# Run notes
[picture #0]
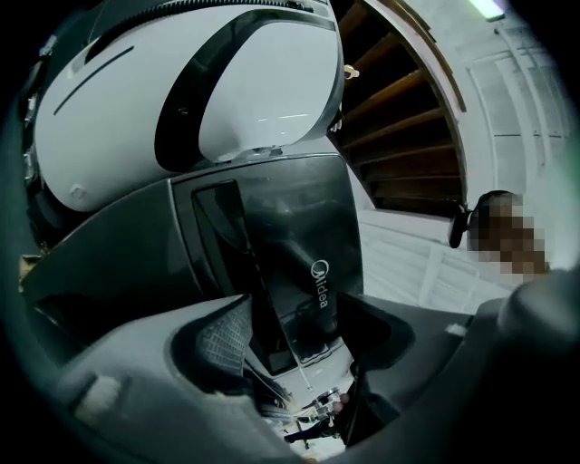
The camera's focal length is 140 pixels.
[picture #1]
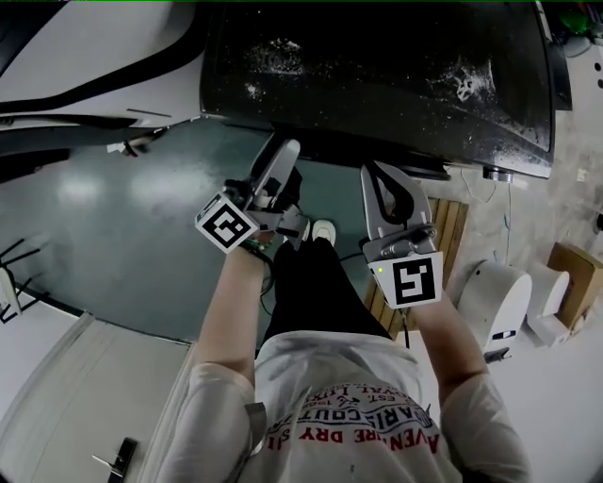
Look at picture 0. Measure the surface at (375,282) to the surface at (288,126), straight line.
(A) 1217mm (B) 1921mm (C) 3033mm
C

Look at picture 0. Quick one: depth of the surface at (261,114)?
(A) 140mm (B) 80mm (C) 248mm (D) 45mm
C

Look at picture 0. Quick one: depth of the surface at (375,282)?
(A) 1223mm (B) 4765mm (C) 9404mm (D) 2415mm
D

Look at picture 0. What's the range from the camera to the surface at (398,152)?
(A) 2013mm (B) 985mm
B

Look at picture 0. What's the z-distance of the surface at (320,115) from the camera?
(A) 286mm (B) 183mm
A

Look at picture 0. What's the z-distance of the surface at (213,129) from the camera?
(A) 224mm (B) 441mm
A

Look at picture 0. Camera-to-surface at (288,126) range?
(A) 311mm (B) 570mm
A

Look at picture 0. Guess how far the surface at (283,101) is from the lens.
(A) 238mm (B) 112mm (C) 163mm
A

